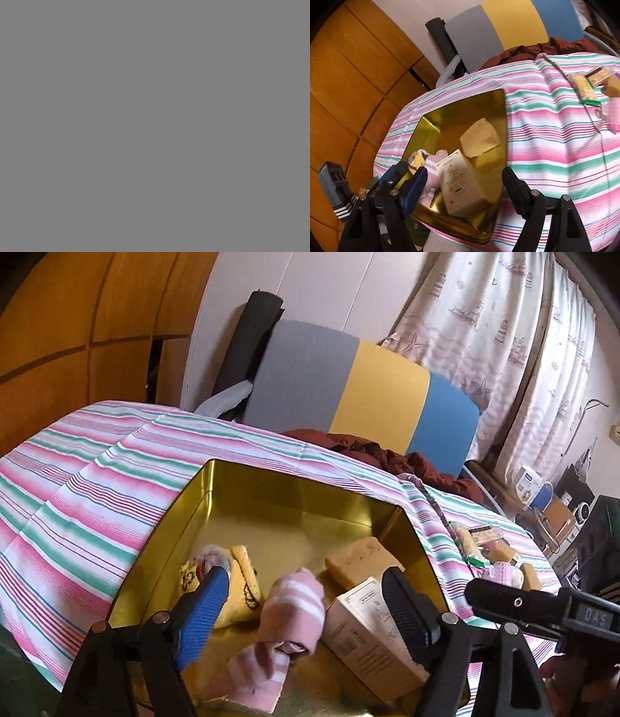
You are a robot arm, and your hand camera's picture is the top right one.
check: width of the yellow sponge at pixel (480,135) < 1 inch? Yes or no?
No
Find the depth of the yellow sponge at pixel (480,135). Use inches. No need to be exact.
9 inches
Which of the cream carton at pixel (461,182) and the gold tin tray at pixel (430,127) is at the front, depth-wise?
The cream carton
Please tell me the depth of the pink striped sock at pixel (431,173) as seen from the camera. Use inches. No need to be exact.
8 inches
